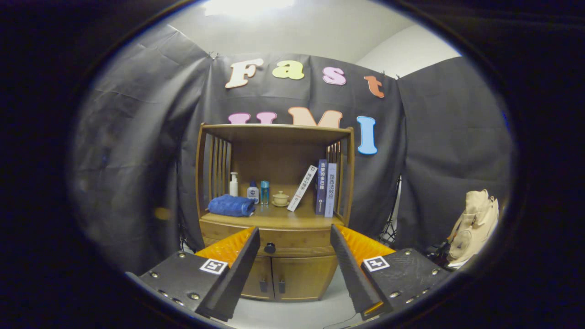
point (325, 68) distance to camera = 89 cm
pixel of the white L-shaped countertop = Not visible
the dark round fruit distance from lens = No dark round fruit in this image
distance camera to the wooden cabinet = 61 cm
point (210, 115) to point (259, 84) straight line = 42 cm
